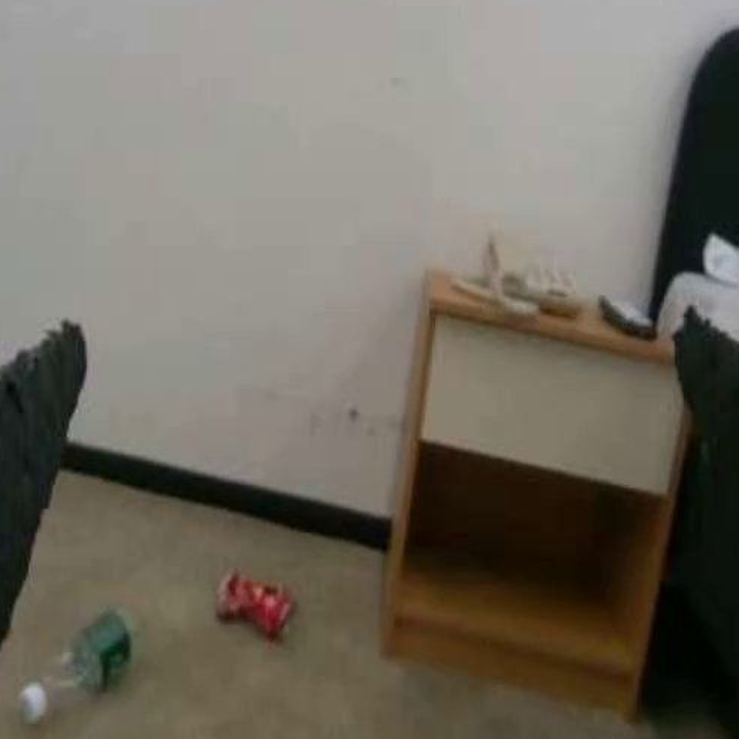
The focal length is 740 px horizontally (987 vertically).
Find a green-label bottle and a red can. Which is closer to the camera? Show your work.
Green-label bottle: at (81, 663), depth ≈ 96.2 cm
Red can: at (258, 600), depth ≈ 117.7 cm
Comparison: 96.2 < 117.7
Closer to the camera: green-label bottle
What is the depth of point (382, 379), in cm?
145.1
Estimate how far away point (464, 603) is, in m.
1.222
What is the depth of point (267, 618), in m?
1.167
